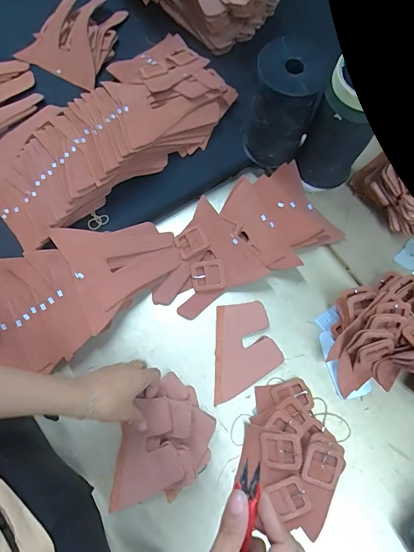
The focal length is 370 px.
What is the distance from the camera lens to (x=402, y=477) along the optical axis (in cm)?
50.5

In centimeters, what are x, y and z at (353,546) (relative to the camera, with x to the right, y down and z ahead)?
(19.2, 35.5, 48.6)

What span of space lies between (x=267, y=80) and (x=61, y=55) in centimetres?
43.4

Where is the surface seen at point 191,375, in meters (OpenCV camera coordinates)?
(-0.024, 0.150, 0.559)

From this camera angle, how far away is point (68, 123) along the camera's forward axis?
618 millimetres

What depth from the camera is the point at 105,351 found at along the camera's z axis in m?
0.566

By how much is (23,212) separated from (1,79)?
29.2cm

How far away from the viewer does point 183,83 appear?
0.633 meters

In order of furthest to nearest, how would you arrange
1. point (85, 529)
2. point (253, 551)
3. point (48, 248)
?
point (48, 248) → point (85, 529) → point (253, 551)

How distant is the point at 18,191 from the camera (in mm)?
602

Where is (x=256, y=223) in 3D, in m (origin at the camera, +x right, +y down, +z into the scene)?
(0.080, -0.085, 0.598)

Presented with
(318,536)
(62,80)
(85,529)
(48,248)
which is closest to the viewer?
(85,529)

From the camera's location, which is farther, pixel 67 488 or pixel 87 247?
pixel 87 247

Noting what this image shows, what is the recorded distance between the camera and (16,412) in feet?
1.213

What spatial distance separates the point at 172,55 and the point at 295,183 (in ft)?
1.066

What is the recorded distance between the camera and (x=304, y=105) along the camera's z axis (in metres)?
0.516

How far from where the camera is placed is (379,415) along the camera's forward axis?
53.3 centimetres

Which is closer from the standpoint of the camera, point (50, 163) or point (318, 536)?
point (318, 536)

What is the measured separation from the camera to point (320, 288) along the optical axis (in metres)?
0.597

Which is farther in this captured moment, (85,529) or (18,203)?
(18,203)

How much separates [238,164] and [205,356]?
332 mm

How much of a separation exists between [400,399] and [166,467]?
0.348 meters

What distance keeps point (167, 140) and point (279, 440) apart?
0.480m
